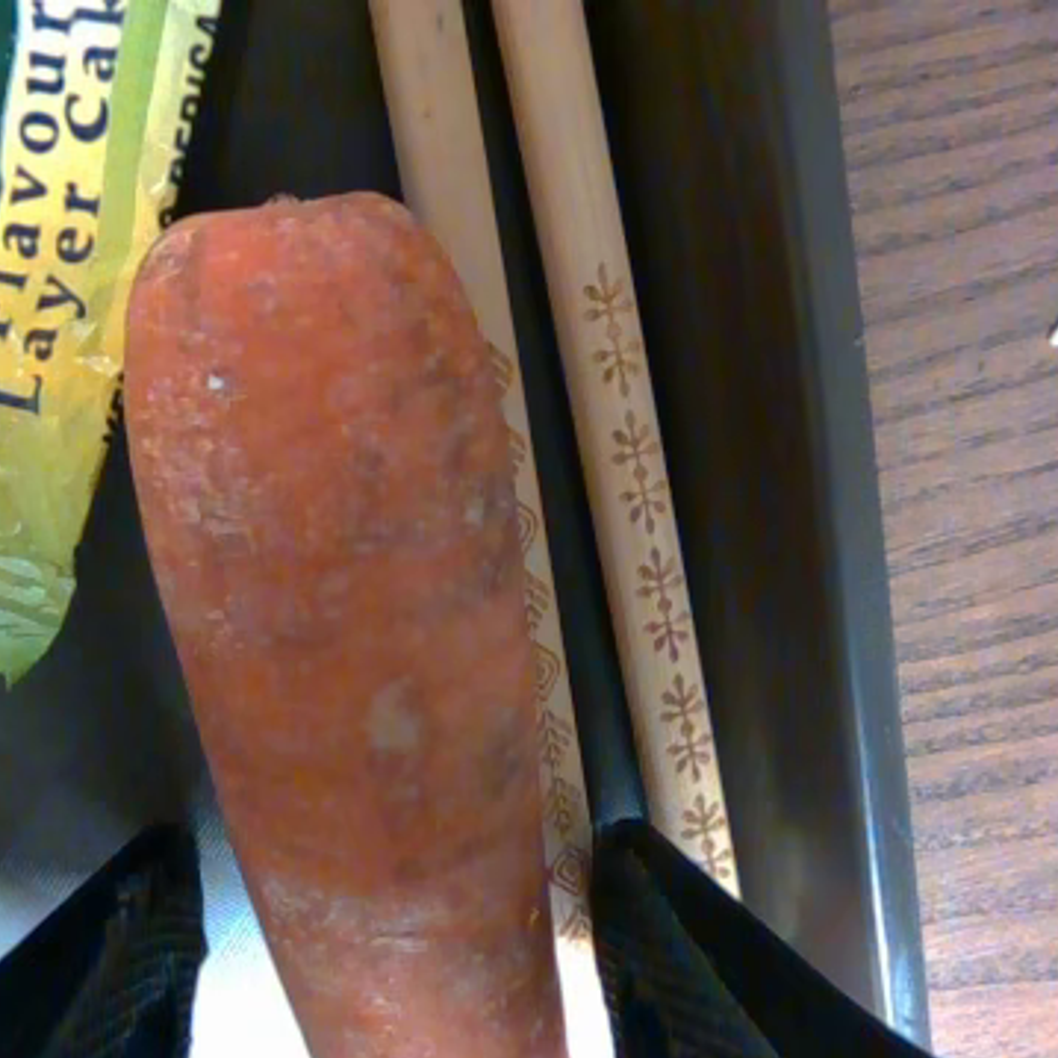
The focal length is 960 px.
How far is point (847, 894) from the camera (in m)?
0.100
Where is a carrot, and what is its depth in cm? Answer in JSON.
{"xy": [313, 393], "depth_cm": 6.0}
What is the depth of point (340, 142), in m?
0.087
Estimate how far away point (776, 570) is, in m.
0.093
